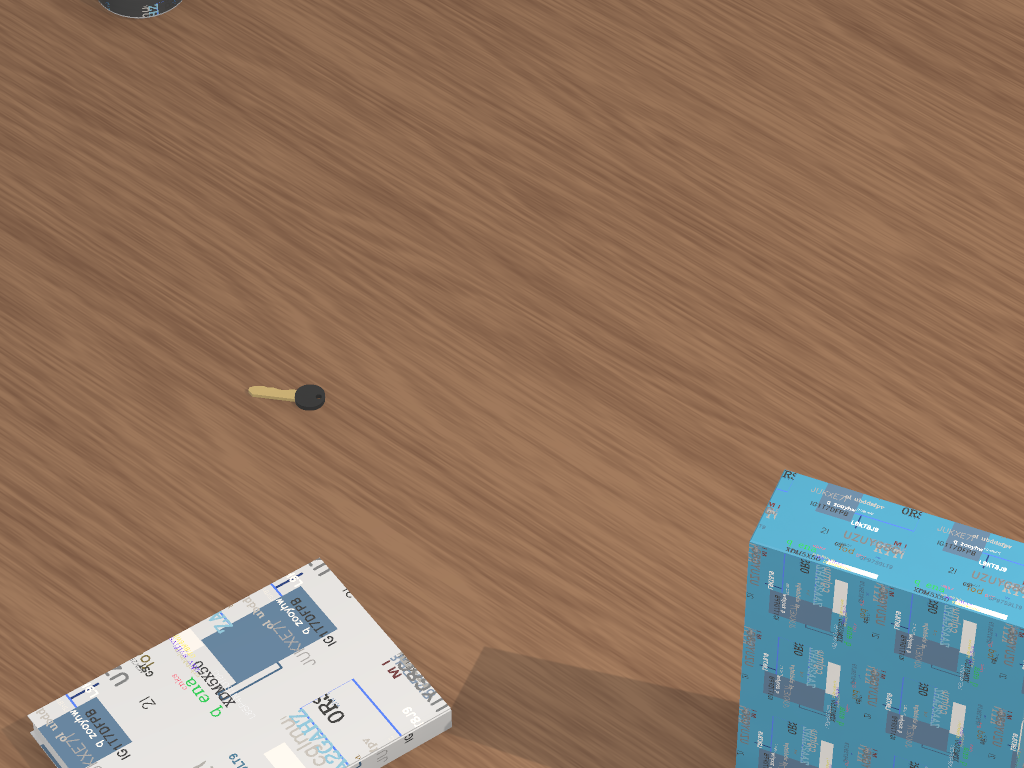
Prompt: which one closer to camera, point x=801, y=204 or point x=857, y=730?
Response: point x=857, y=730

Prompt: How far does the key at x=298, y=396 lie from the point of view of this shot? (in feet)
Response: 8.3

Prompt: What's the distance to point x=973, y=766 from the camera position? (in feet)
Response: 7.3

Prompt: Along the viewing direction, how far away is point x=906, y=677? (in feet)
Response: 7.2

Prompt: In this picture, how far from the camera is point x=143, y=15? (in feet)
Response: 9.1

Prompt: So how far away from us is point x=765, y=528 in this picture? (in feet)
Response: 7.1

